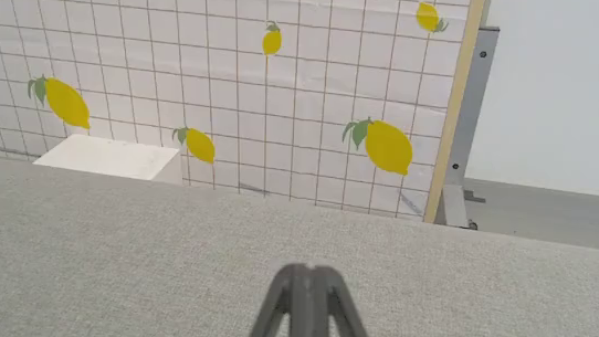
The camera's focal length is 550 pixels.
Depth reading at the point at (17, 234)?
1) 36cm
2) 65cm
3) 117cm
1
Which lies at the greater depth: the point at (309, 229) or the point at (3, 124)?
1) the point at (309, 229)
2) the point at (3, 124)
2
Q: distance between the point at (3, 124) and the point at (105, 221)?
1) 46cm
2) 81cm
2
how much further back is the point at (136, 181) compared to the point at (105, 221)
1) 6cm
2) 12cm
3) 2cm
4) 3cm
1
